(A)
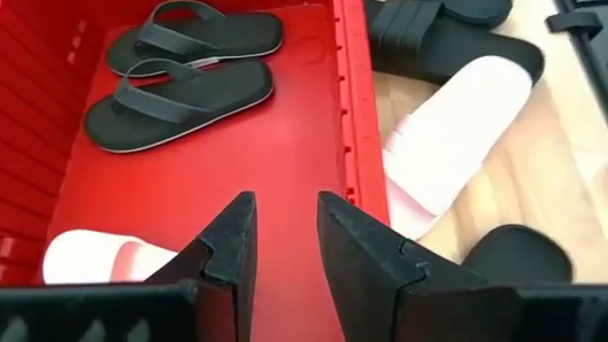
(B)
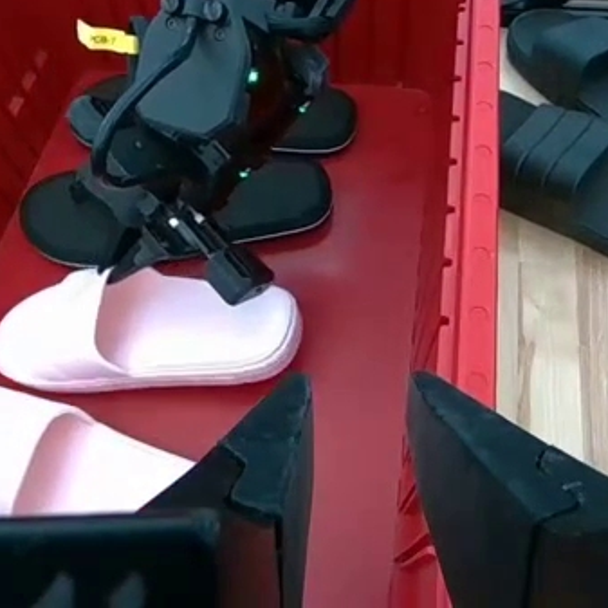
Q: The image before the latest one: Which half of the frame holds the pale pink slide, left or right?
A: right
